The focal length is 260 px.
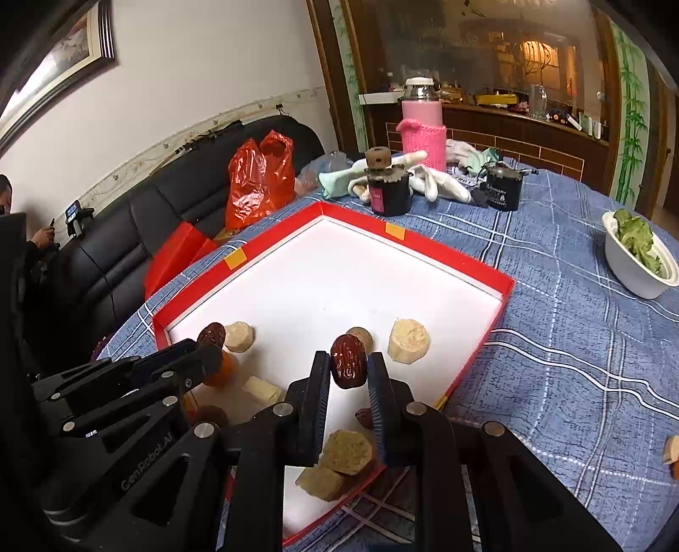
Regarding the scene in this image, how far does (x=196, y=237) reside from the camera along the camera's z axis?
701 millimetres

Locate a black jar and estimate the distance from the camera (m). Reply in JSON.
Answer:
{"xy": [503, 191], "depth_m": 0.304}

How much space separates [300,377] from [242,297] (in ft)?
0.407

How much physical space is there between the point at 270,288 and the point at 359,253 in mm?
103

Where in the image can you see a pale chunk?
(671,448)

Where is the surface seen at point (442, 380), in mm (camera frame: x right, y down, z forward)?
(67, 62, 169)

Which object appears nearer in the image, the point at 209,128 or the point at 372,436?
the point at 372,436

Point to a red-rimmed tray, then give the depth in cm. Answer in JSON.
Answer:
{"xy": [505, 289], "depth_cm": 19.8}

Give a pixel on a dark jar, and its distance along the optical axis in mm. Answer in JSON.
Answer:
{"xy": [388, 191], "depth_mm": 319}

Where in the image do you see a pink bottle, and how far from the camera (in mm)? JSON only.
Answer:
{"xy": [422, 128], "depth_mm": 345}

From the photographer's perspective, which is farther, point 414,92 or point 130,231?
point 130,231

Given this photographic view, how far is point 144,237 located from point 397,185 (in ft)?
3.307

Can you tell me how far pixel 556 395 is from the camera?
133mm

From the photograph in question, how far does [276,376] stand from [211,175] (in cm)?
112.8

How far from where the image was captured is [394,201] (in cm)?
32.7

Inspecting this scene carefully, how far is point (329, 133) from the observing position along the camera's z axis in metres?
1.576

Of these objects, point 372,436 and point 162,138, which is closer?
point 372,436

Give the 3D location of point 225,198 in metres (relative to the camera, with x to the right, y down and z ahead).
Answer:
(-0.543, -0.423, 1.033)

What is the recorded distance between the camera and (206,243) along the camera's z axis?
2.400ft

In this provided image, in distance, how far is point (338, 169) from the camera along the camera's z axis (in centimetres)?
101.1

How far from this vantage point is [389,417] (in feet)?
0.243

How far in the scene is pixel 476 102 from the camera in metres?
0.795
